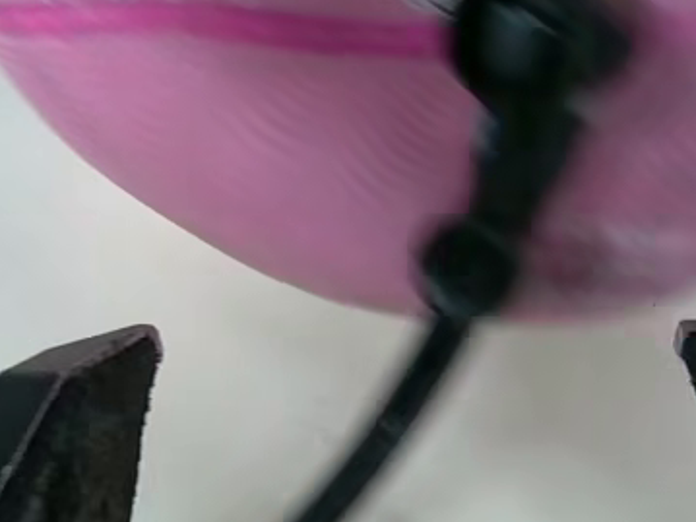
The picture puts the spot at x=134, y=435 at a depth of 9.3 cm.
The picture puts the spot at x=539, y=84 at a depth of 8.9 cm.
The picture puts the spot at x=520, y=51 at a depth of 8.8 cm.
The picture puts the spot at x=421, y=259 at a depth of 10.0 cm.
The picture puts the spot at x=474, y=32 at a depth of 9.1 cm.
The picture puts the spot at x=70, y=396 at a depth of 7.1 cm.
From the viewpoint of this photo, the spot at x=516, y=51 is 8.9 cm away.
